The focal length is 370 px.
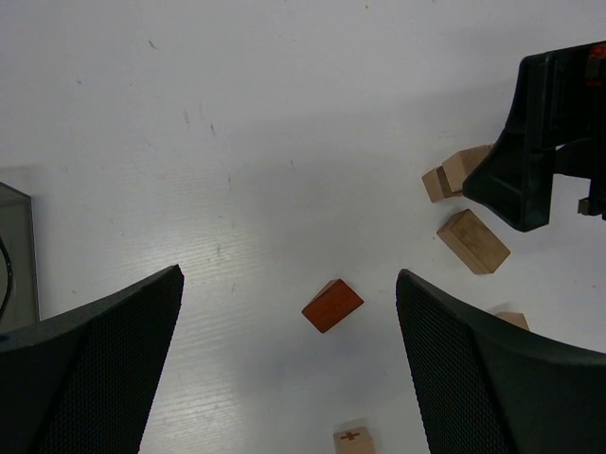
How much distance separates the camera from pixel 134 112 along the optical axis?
36.2cm

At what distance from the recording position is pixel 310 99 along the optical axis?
38.5 cm

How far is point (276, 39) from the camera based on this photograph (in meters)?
0.392

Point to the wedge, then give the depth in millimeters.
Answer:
[333,305], 333 millimeters

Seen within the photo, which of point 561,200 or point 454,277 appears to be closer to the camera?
point 454,277

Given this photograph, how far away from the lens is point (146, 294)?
4.51 inches

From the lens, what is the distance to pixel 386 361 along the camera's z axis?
352 millimetres

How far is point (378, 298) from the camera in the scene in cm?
36.1

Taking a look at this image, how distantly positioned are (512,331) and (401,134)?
33.5 centimetres

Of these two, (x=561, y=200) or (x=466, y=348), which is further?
(x=561, y=200)

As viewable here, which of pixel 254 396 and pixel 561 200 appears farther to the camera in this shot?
pixel 561 200

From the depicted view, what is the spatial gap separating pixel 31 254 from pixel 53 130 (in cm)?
12.0

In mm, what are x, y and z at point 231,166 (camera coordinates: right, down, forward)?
(-69, -61, 365)

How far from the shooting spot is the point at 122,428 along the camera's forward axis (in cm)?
10.1

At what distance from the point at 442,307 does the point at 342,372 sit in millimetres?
272

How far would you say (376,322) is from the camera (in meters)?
0.357

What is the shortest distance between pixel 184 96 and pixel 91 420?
0.343 m

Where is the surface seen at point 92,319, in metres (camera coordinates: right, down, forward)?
(-0.051, 0.022, 0.089)
